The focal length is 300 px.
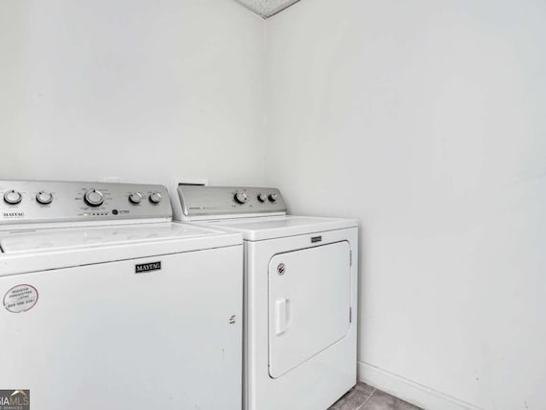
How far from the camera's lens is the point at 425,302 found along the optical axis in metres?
1.44

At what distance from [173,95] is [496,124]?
1.60 metres

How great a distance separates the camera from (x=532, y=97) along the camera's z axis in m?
1.16

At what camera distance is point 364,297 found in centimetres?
166

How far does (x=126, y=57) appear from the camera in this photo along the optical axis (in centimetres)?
156

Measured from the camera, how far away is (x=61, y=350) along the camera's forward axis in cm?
72

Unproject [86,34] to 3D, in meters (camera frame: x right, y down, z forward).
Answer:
(-0.88, -0.81, 1.43)

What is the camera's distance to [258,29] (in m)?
2.20

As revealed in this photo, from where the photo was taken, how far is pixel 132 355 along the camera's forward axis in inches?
32.3

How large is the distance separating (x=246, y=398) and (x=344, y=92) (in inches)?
62.6

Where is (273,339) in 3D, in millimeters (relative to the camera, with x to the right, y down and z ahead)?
(1, 514, 1156)

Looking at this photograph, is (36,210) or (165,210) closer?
(36,210)

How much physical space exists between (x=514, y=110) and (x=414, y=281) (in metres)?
0.85

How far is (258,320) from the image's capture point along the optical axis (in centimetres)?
111

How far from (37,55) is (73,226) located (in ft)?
2.60

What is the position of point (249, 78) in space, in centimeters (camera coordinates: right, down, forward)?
(-17, -90, 214)

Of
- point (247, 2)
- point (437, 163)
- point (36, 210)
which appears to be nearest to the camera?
point (36, 210)

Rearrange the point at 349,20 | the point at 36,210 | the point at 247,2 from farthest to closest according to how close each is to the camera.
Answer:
1. the point at 247,2
2. the point at 349,20
3. the point at 36,210

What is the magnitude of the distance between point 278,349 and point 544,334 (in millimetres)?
1017

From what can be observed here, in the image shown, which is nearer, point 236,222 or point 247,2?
point 236,222

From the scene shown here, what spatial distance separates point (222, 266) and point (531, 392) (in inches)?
51.1

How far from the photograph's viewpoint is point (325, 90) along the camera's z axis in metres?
1.84

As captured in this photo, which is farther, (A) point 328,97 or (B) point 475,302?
(A) point 328,97
